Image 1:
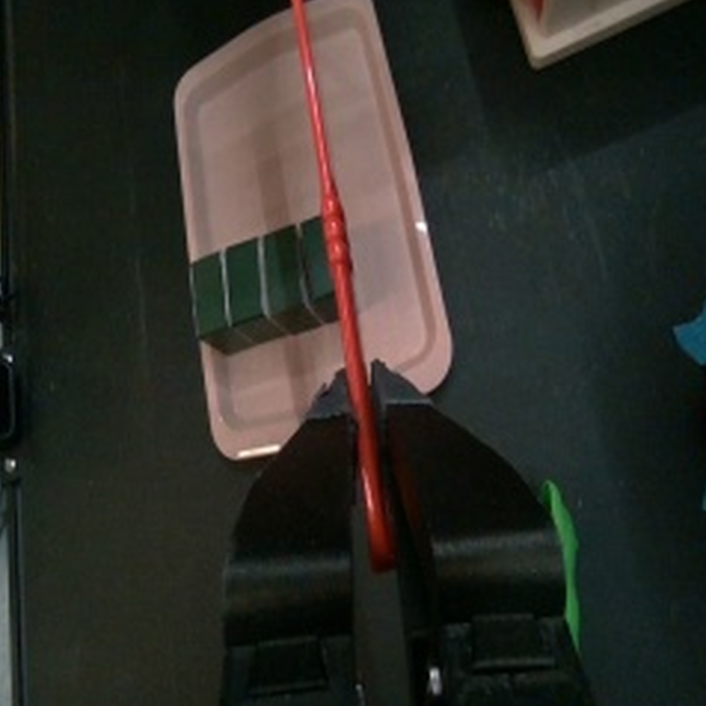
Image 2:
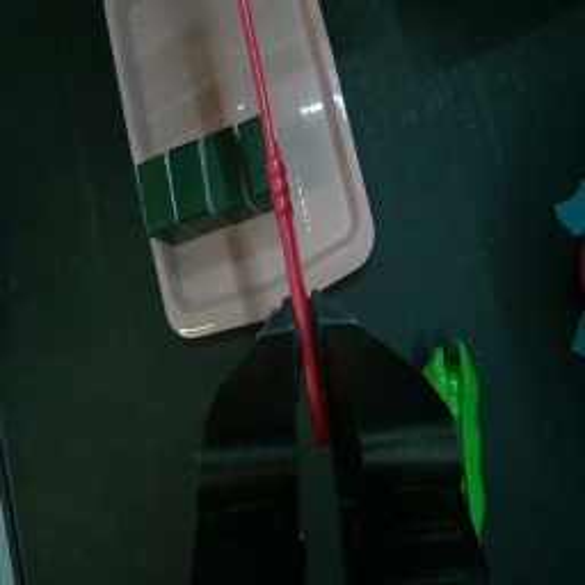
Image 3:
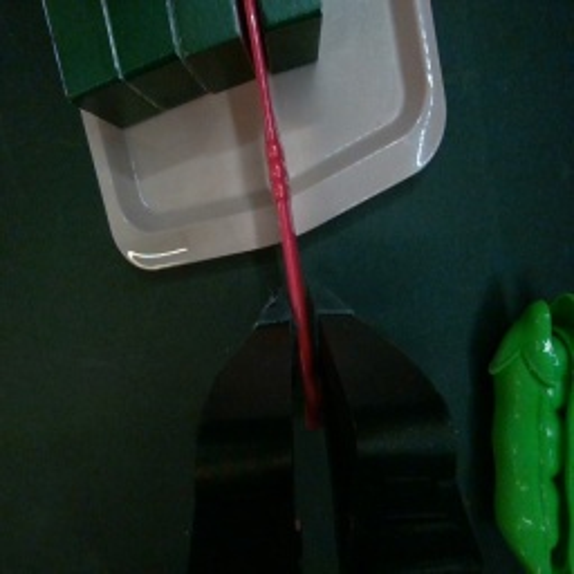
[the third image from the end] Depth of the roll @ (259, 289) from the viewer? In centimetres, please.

Approx. 27.4 cm.

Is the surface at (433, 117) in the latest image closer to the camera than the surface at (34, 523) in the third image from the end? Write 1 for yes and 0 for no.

1

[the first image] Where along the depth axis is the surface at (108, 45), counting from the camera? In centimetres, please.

Approx. 40.2 cm.

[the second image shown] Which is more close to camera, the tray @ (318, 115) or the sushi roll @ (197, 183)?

The sushi roll.

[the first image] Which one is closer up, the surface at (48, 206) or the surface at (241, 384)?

The surface at (241, 384).

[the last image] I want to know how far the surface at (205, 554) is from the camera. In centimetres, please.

Approx. 6.3 cm.

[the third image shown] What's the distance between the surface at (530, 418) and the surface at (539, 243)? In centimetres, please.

Approx. 6.6 cm.

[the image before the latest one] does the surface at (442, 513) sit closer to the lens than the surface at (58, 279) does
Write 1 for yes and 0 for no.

1

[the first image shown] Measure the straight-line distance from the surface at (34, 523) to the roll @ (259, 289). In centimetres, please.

Approx. 20.9 cm.

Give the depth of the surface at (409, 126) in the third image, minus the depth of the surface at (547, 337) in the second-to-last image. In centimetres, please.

-7.4 cm.

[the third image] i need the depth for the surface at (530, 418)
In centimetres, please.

Approx. 14.9 cm.

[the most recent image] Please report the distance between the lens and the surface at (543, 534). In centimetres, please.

Approx. 14.6 cm.

